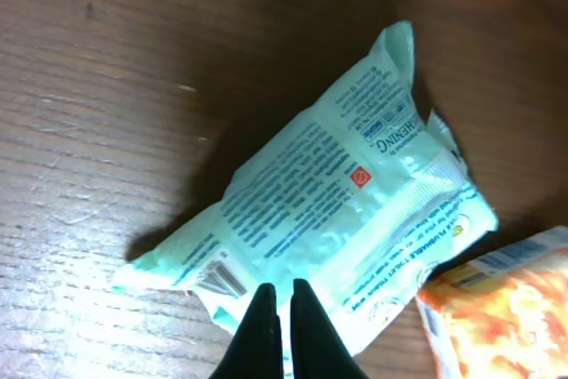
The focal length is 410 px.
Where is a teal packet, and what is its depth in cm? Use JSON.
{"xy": [352, 205], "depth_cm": 12.6}
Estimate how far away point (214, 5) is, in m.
0.14
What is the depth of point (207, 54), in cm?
13.9
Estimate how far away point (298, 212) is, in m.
0.13
